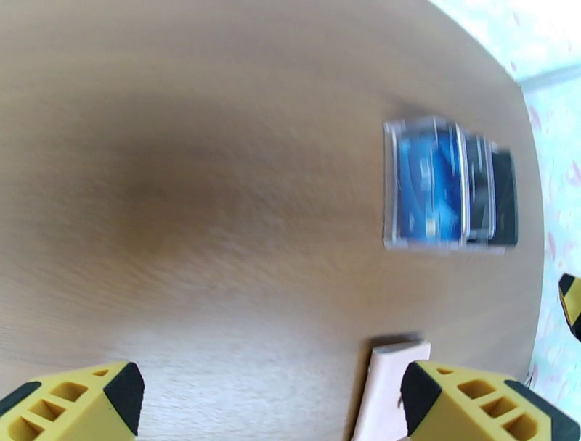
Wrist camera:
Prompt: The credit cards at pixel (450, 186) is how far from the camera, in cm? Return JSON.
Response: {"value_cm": 20}

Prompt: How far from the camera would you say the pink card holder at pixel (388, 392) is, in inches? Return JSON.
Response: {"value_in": 8}

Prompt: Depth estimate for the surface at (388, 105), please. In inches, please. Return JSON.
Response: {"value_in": 10}

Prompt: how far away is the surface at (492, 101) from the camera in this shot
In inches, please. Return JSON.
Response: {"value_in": 13}

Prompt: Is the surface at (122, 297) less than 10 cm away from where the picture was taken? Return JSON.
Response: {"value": false}

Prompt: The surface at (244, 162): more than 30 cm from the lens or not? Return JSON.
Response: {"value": false}

